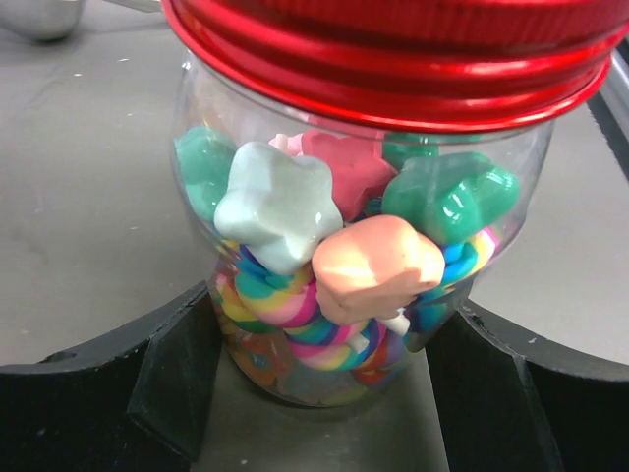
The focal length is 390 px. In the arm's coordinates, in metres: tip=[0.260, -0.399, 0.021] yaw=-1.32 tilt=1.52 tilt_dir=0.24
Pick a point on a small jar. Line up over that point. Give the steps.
Small jar: at (357, 171)
Where the gripper would land: (320, 297)
Gap right in the image ≈ 0.001 m
Gap up in the image ≈ -0.030 m, ignoring height (the point only appears above the landing spot because of the viewpoint)
Image right, in the arm's axes = (cos(yaw), sin(yaw)) = (cos(-1.32), sin(-1.32)) = (0.248, -0.969)
Image up, in the arm's axes = (-sin(yaw), cos(yaw)) = (0.969, 0.248)
Move = gap right × image right + gap up × image up = 0.001 × (0.248, -0.969) + (-0.030) × (0.969, 0.248) = (-0.029, -0.008) m
Goal = tip + move = (0.260, -0.399) + (-0.029, -0.008) = (0.231, -0.407) m
Length of the move = √((-0.029)² + (-0.008)²) = 0.030 m
Lined up before moving (within 0.02 m)? 0.030 ≥ 0.02, so no
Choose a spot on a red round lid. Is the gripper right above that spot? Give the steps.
Red round lid: at (437, 66)
Where the gripper would land: (320, 297)
Gap right in the image ≈ 0.008 m
Gap up in the image ≈ -0.032 m, ignoring height (the point only appears above the landing spot because of the viewpoint)
Image right, in the arm's axes = (cos(yaw), sin(yaw)) = (cos(-1.32), sin(-1.32)) = (0.248, -0.969)
Image up, in the arm's axes = (-sin(yaw), cos(yaw)) = (0.969, 0.248)
Move = gap right × image right + gap up × image up = 0.008 × (0.248, -0.969) + (-0.032) × (0.969, 0.248) = (-0.029, -0.016) m
Goal = tip + move = (0.260, -0.399) + (-0.029, -0.016) = (0.231, -0.415) m
Length of the move = √((-0.029)² + (-0.016)²) = 0.033 m
Lined up (within 0.02 m)? 0.033 ≥ 0.02, so no
